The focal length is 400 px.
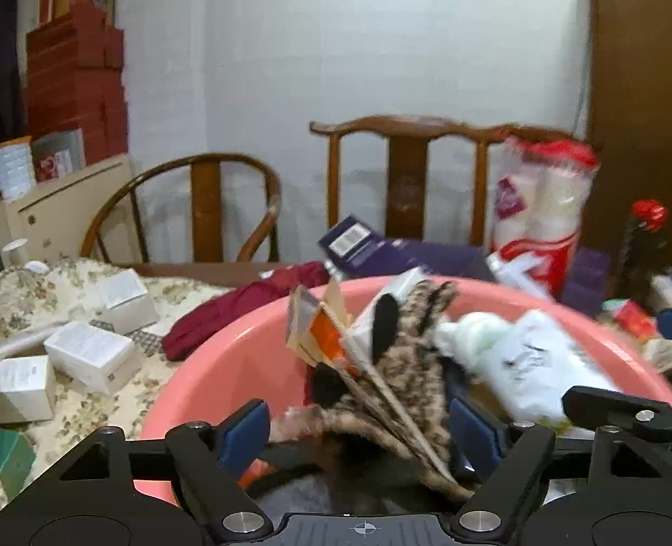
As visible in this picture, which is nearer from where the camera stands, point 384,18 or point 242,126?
point 384,18

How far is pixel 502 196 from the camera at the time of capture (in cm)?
55.7

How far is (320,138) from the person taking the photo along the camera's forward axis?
4.366 feet

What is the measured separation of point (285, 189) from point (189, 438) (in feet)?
4.51

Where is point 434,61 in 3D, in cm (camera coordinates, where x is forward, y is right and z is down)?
(119.1, 31.7, -71.8)

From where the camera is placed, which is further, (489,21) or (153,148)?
(153,148)

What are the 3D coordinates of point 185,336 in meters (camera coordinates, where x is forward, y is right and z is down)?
(0.451, -0.180, 0.073)

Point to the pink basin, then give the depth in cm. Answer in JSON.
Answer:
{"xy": [217, 375], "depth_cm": 26.1}

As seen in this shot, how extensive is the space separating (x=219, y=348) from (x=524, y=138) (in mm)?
1142

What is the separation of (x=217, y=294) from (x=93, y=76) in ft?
3.61

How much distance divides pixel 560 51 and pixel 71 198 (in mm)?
1729

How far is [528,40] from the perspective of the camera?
1.15 m

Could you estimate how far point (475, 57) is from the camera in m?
1.18

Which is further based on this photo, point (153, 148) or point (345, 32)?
point (153, 148)

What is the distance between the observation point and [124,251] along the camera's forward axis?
127.7cm

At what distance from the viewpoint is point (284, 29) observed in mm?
1185

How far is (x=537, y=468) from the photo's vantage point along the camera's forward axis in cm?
7.1

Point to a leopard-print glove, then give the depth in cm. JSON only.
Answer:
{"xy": [411, 369], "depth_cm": 24.2}

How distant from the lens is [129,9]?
1166 mm
